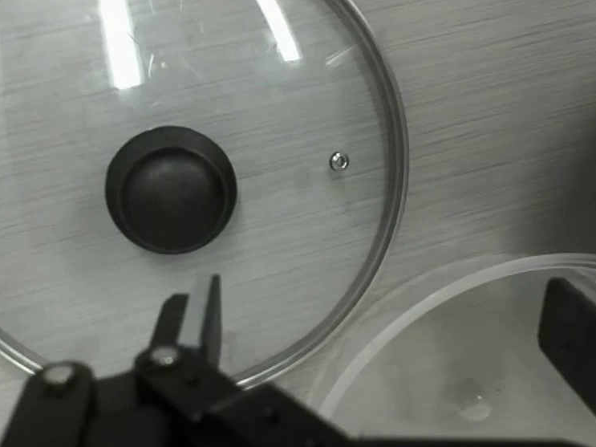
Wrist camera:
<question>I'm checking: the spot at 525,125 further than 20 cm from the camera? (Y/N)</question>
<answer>Y</answer>
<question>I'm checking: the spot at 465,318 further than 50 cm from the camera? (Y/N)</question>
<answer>N</answer>
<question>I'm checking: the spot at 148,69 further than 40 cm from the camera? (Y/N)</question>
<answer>N</answer>
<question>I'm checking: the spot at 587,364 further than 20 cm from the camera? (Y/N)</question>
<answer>N</answer>
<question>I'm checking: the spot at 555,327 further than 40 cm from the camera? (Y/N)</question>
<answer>N</answer>
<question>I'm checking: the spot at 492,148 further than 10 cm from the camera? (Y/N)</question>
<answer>Y</answer>
